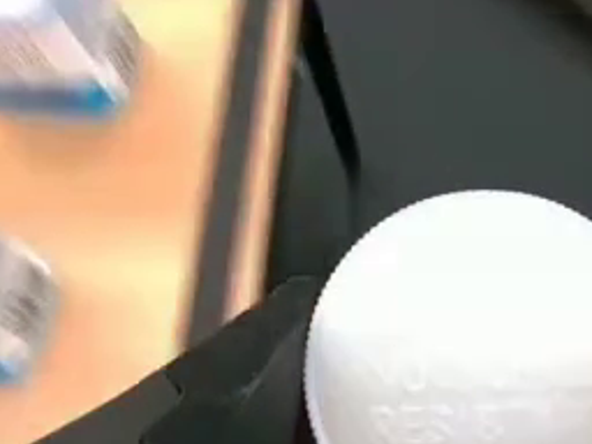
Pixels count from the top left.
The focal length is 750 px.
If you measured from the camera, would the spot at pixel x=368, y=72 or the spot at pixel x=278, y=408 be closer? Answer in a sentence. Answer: Comparing the spot at pixel x=368, y=72 with the spot at pixel x=278, y=408, the nearer to the camera is the spot at pixel x=278, y=408.
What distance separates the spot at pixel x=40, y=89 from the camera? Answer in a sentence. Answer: The spot at pixel x=40, y=89 has a depth from the camera of 23.1 centimeters.
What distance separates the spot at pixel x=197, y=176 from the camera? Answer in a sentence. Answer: The z-distance from the camera to the spot at pixel x=197, y=176 is 23.4 centimeters.
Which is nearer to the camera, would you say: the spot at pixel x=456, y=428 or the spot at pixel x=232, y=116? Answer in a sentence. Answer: Of the spot at pixel x=456, y=428 and the spot at pixel x=232, y=116, the lower depth value goes to the spot at pixel x=456, y=428.
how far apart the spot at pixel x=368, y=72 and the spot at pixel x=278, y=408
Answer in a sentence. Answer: A string stretched from the spot at pixel x=368, y=72 to the spot at pixel x=278, y=408 would measure 34.8 centimeters.
